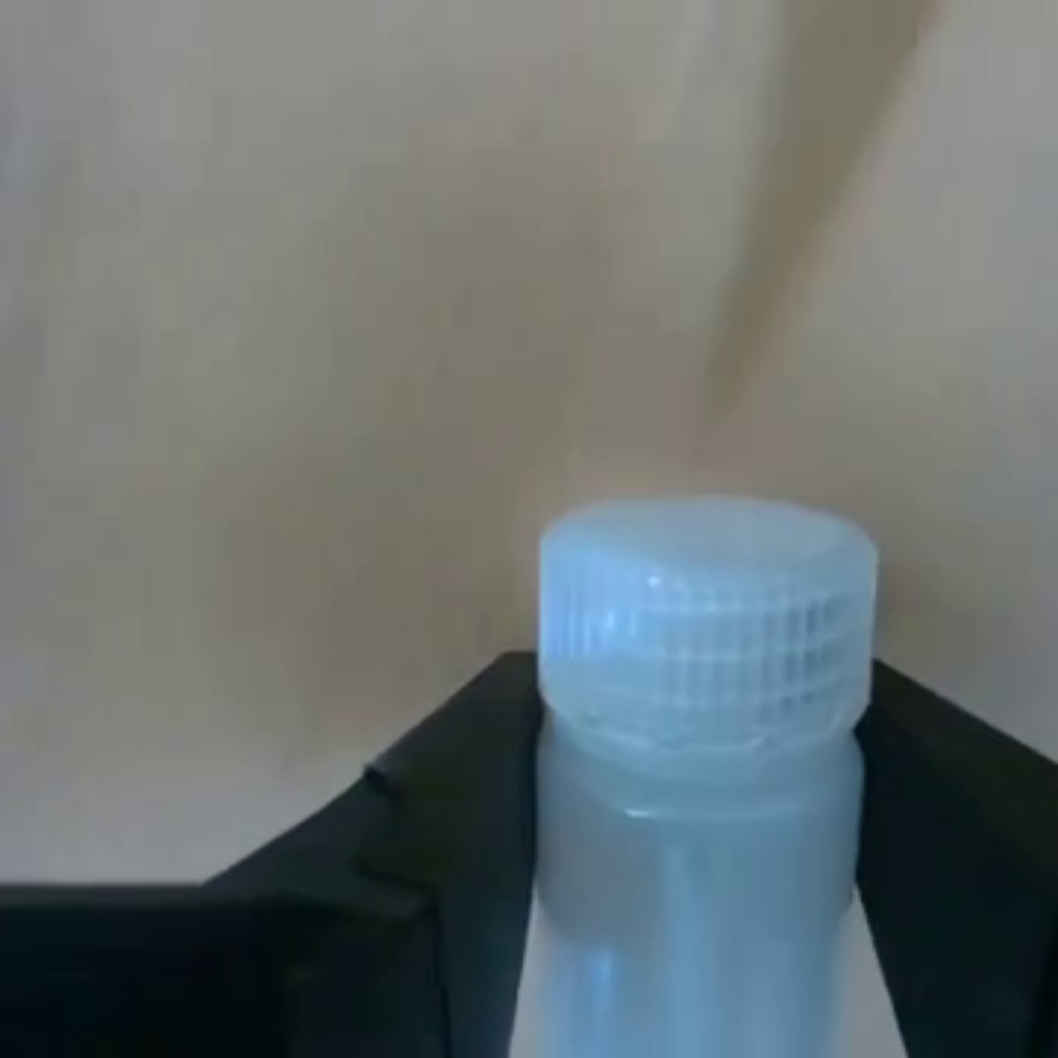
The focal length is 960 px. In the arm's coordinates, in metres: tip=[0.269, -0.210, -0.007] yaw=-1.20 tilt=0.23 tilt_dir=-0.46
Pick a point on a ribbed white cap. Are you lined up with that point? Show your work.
Ribbed white cap: at (706, 618)
Spot straight below the gripper: (706, 703)
Gap right in the image ≈ -0.006 m
Gap up in the image ≈ 0.016 m
Image right, in the arm's axes = (cos(yaw), sin(yaw)) = (cos(-1.20), sin(-1.20)) = (0.362, -0.932)
Image up, in the arm's axes = (-sin(yaw), cos(yaw)) = (0.932, 0.362)
Move = gap right × image right + gap up × image up = -0.006 × (0.362, -0.932) + 0.016 × (0.932, 0.362) = (0.013, 0.011) m
Goal = tip + move = (0.269, -0.210) + (0.013, 0.011) = (0.282, -0.199) m
Length of the move = √(0.013² + 0.011²) = 0.017 m
Lined up (within 0.02 m)? 0.017 < 0.02, so yes
